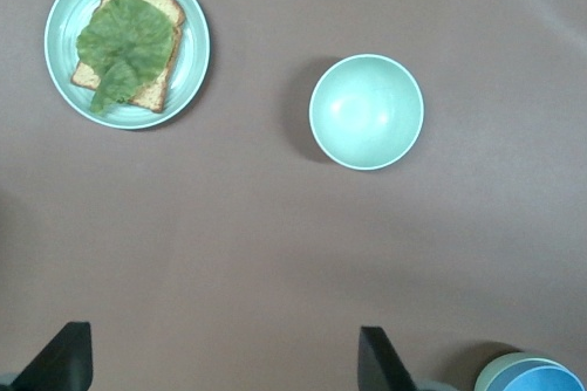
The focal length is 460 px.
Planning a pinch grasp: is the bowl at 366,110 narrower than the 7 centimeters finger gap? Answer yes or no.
No
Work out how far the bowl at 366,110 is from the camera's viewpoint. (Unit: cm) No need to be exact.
58 centimeters
